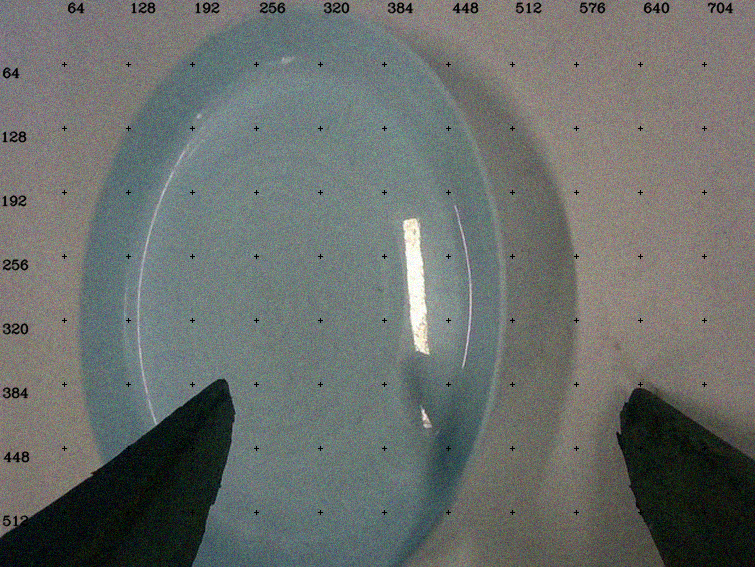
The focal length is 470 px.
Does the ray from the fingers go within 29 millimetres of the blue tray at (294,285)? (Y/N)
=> N
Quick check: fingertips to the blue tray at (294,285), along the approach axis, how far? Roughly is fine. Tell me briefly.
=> 60 millimetres or so.
